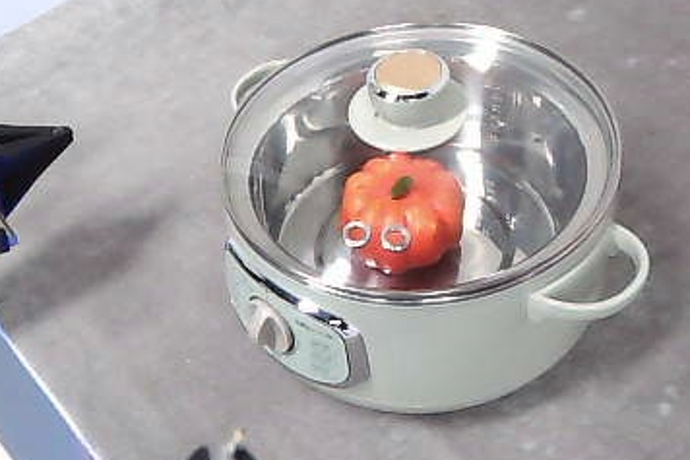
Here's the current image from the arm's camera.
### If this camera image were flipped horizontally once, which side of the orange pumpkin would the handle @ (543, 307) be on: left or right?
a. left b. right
a. left

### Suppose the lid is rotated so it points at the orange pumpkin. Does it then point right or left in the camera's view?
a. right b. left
b. left

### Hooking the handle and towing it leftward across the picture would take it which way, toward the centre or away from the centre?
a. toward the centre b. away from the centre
a. toward the centre

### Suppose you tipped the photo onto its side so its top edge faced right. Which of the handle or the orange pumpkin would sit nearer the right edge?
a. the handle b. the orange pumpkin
b. the orange pumpkin

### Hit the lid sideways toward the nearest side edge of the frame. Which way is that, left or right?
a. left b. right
b. right

